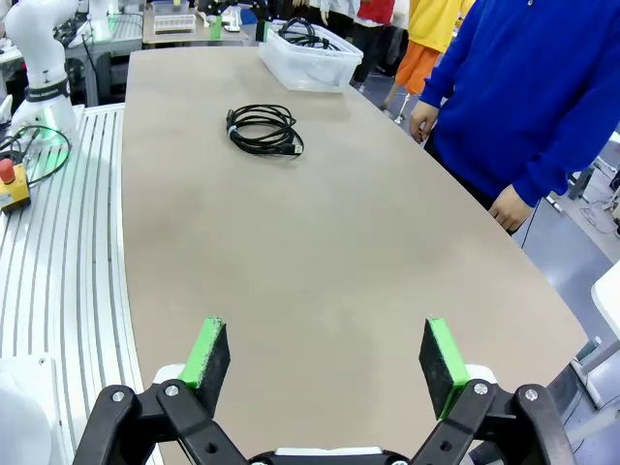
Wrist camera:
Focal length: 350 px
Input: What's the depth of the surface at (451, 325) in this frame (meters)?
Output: Somewhere near 0.399 meters.
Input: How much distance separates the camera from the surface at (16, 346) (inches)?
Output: That's 14.9 inches.
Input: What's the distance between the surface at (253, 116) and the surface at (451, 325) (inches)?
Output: About 20.0 inches apart.
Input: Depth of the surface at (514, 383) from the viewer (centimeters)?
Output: 35.3 centimeters from the camera.
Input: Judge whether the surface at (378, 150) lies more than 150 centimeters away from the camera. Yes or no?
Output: no
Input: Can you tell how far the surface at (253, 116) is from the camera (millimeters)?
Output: It's about 642 millimeters away.
